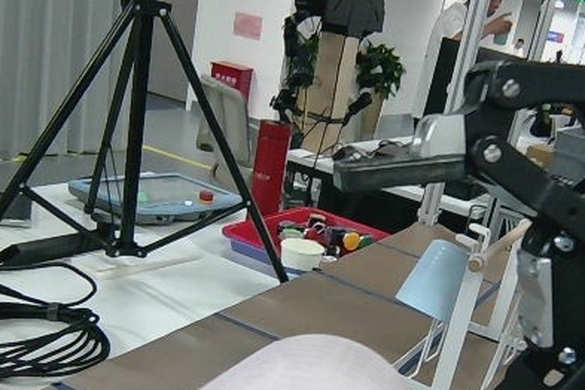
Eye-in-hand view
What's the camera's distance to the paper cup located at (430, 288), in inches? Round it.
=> 30 inches.
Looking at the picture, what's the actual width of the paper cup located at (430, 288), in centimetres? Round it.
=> 6 centimetres.
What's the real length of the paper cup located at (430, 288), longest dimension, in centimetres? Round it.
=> 8 centimetres.
